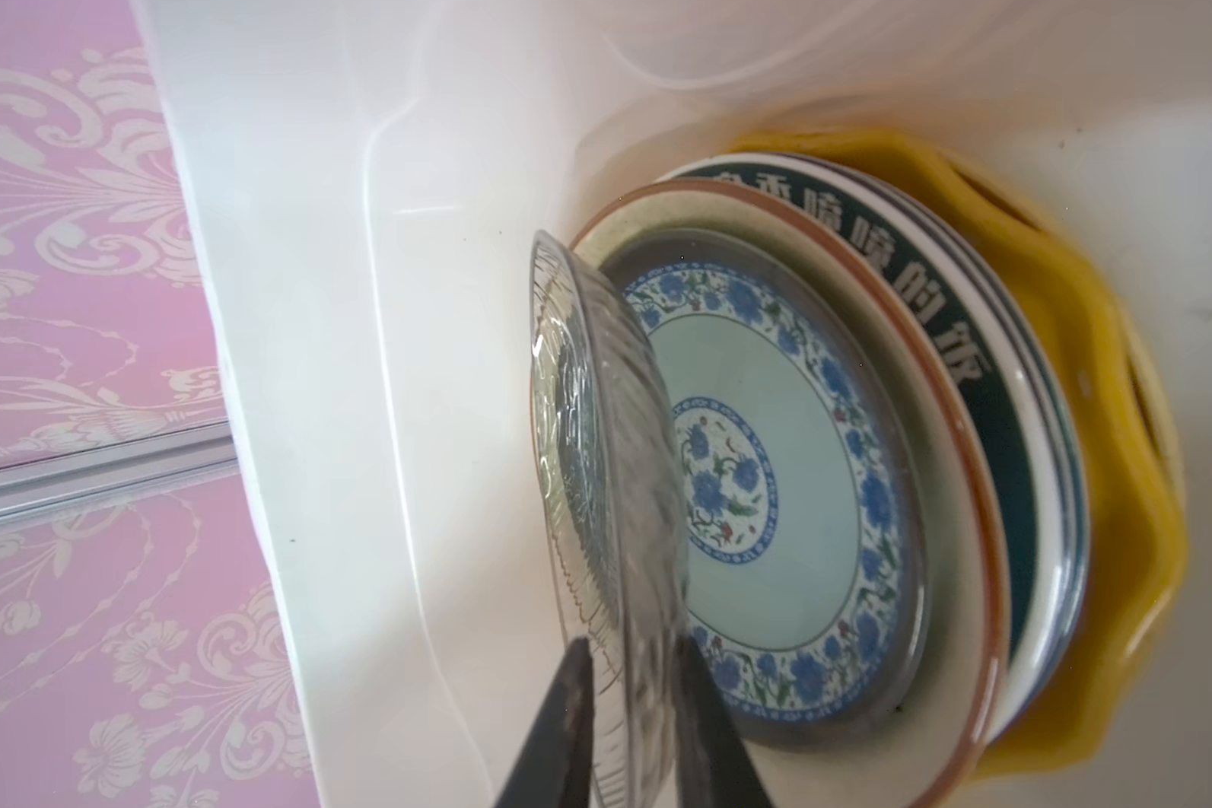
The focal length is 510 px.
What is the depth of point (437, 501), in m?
0.221
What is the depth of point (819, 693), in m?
0.149
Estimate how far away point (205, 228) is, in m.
0.157
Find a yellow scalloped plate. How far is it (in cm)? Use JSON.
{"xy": [1098, 354], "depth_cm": 10.4}
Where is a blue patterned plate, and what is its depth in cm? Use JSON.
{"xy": [788, 439], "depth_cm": 14.9}
